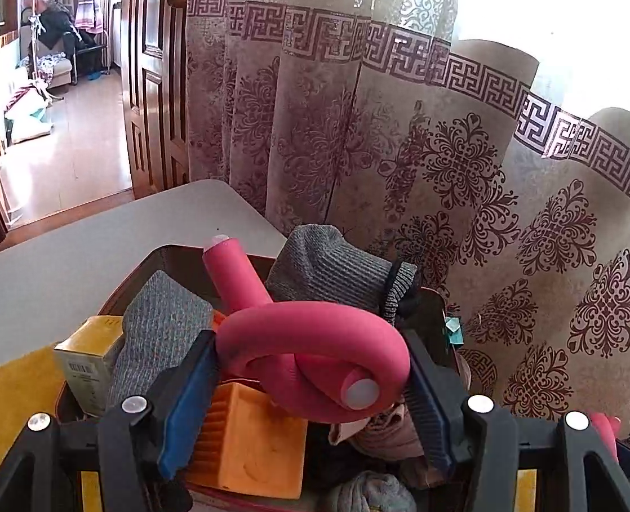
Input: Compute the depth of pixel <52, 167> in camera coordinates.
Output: 1.737 m
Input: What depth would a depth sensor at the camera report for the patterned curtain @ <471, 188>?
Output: 0.445 m
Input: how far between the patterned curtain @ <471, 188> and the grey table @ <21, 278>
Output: 0.587 m
